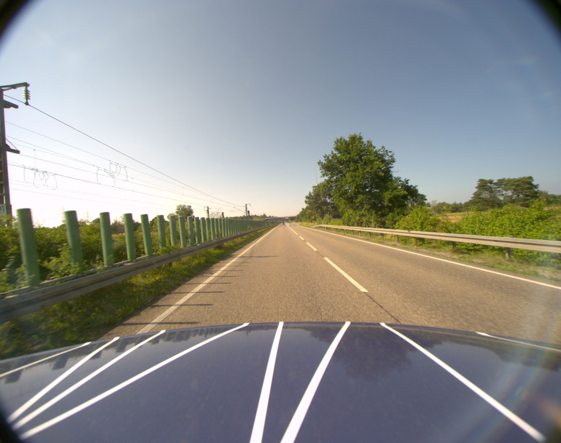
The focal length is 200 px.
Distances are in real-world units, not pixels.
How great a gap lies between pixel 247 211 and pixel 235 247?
5731 cm

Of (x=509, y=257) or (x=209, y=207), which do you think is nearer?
(x=509, y=257)

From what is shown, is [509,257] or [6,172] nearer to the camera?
[509,257]

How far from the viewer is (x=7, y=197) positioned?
8674 mm

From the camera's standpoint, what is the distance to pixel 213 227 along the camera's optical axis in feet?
35.9

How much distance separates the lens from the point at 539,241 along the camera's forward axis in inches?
254

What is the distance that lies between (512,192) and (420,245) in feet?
297

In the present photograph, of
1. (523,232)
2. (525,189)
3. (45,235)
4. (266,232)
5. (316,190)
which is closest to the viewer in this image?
(45,235)

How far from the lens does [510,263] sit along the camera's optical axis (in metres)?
6.22

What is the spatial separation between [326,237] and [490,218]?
37.2ft

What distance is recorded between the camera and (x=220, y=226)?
1231cm

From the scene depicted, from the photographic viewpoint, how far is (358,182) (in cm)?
1986

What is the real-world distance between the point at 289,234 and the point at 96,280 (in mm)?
20990

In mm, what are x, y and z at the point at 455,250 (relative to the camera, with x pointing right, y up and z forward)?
(7271, -1109, 8222)

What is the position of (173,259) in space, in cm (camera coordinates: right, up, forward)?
(-344, -113, 627)

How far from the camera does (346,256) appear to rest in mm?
8774

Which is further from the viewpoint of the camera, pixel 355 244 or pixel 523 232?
pixel 355 244

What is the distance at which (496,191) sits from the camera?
6929cm

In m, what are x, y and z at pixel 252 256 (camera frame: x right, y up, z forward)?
(-1.43, -1.62, 9.77)

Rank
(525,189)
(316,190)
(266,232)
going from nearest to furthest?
1. (266,232)
2. (316,190)
3. (525,189)

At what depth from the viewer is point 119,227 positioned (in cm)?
493

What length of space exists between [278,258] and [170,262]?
4.26 meters

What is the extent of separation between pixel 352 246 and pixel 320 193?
38542 mm
